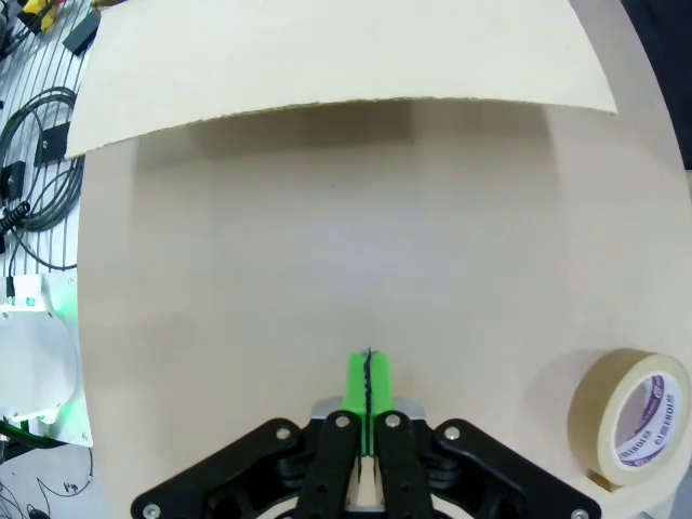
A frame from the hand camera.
- depth at the point at (583, 209): 28.3 centimeters
- lens-to-point at (80, 475) distance: 44.5 centimeters
- distance the point at (316, 433) to the point at (367, 162): 22.8 centimeters
- estimated 3D distance, the point at (643, 254) to the point at (162, 227): 41.9 centimeters
- more distant: the point at (316, 433) or the point at (367, 162): the point at (367, 162)
- d(the point at (583, 209), the point at (80, 475)): 74.5 centimeters
- depth to the point at (643, 254): 27.8 centimeters
- the point at (162, 227) distance from viewpoint: 28.9 centimeters
